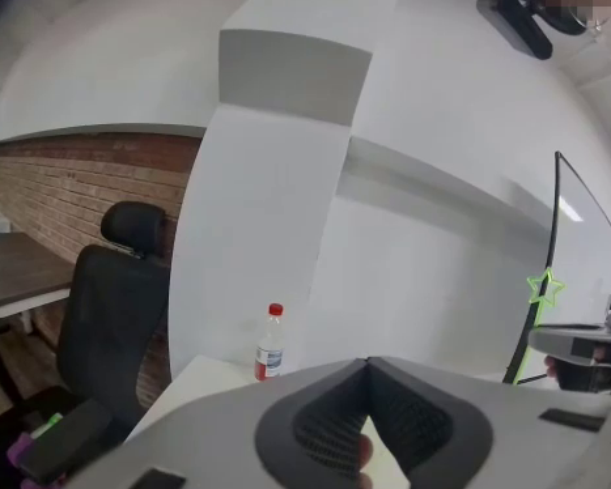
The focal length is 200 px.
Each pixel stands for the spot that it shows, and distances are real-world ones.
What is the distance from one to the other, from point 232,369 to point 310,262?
0.365 meters

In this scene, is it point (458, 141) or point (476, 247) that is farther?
point (476, 247)

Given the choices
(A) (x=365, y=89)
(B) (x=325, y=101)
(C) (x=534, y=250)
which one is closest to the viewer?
(B) (x=325, y=101)

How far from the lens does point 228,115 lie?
511 mm

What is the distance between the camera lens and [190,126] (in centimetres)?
57.8

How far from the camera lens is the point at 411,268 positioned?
2.111 feet

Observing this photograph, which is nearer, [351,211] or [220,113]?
[220,113]

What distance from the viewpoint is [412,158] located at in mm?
509

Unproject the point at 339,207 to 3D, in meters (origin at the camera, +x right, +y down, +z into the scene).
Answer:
(0.113, -0.129, 0.665)

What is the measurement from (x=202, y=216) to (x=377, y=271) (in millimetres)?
566

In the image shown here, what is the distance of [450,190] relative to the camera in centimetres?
59.5

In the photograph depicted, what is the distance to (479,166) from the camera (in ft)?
1.591

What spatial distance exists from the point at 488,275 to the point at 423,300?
354 mm

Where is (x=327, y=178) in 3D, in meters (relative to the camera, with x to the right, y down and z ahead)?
(0.052, -0.168, 0.492)

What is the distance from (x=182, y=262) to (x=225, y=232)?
0.154m

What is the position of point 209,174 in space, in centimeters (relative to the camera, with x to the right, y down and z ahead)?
(-25.6, -18.5, 51.5)

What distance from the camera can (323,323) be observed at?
0.664 meters

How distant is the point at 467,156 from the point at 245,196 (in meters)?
0.692

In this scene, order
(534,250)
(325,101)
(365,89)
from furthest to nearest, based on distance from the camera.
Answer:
(534,250)
(365,89)
(325,101)

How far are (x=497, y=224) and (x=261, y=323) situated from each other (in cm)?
100.8

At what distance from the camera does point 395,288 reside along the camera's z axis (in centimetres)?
64.7

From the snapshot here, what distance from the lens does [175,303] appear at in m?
0.525

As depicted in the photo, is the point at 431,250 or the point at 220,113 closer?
the point at 220,113
